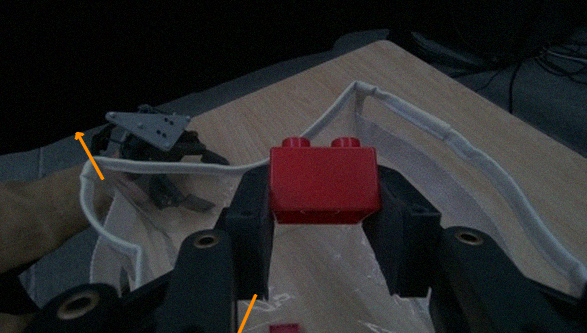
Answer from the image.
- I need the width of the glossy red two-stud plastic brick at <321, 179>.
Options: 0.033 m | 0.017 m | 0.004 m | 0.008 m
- 0.033 m
